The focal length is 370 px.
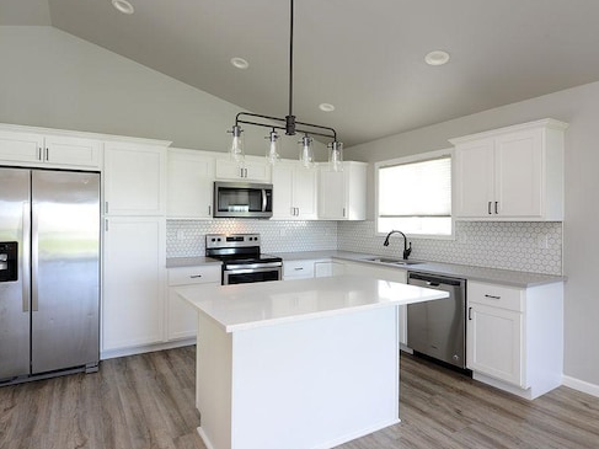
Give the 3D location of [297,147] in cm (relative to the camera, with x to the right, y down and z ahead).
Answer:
(-5, -114, 554)

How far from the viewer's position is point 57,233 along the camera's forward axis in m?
3.09

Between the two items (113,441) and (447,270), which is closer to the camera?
(113,441)

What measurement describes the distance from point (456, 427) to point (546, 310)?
1317 mm

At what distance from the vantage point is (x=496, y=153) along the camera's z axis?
3.43m

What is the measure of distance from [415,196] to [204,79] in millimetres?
2860

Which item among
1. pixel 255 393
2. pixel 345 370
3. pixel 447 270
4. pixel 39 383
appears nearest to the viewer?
pixel 255 393

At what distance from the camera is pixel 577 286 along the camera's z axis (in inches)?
129

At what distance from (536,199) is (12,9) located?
5026mm

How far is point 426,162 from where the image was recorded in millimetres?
4495

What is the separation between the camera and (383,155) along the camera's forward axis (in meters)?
5.01

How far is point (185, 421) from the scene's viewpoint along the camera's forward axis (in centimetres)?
254

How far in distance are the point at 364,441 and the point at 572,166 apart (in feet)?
9.07

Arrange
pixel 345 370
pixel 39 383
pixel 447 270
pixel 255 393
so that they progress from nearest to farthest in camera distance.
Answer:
pixel 255 393, pixel 345 370, pixel 39 383, pixel 447 270

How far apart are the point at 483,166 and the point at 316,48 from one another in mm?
1835

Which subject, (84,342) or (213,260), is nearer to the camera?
(84,342)

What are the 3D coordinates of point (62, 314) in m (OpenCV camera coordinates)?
(-2.08, 0.79, 3.14)

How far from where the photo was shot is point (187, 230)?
14.7ft

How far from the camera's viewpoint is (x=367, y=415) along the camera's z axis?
99.4 inches

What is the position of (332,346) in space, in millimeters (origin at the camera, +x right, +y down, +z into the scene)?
(203, 768, 2374)

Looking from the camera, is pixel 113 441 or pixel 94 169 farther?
pixel 94 169

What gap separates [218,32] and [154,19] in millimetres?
602

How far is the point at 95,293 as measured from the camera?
3.27m
